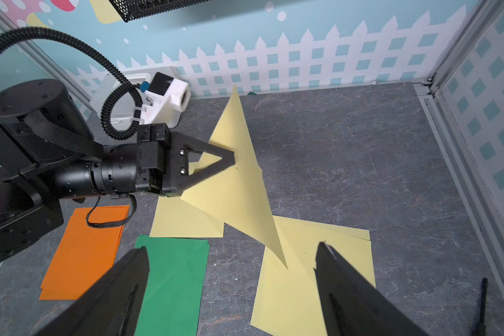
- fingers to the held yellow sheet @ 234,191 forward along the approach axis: 13.6 cm
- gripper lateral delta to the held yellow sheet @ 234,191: 0.6 cm to the right
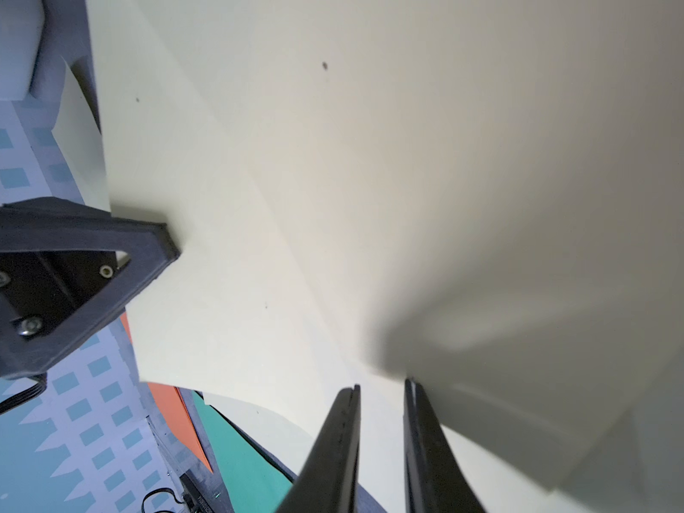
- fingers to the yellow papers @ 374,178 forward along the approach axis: 1.4 cm
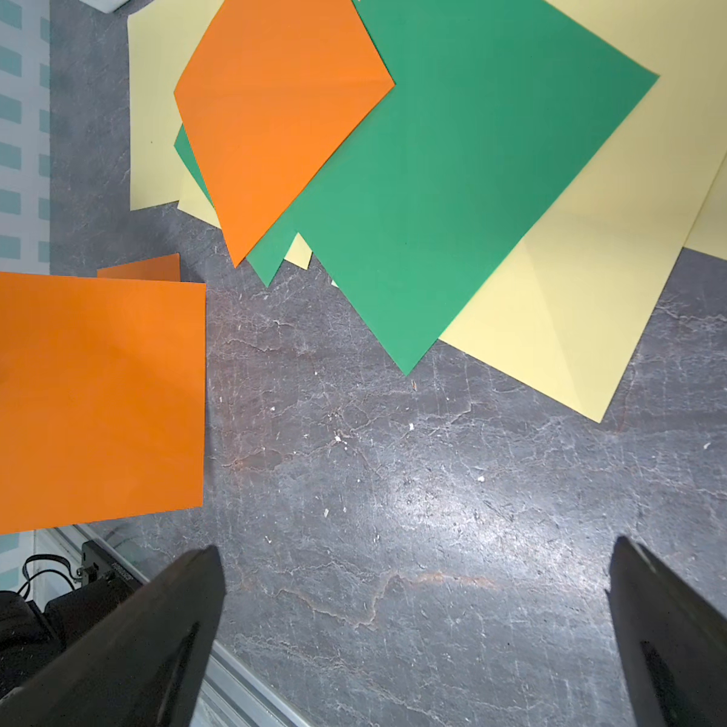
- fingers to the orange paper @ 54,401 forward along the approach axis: 21.7 cm
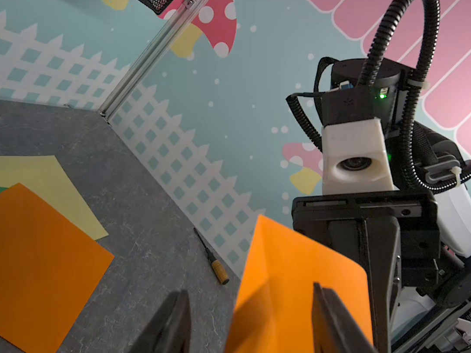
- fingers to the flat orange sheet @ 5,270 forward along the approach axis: 19.6 cm
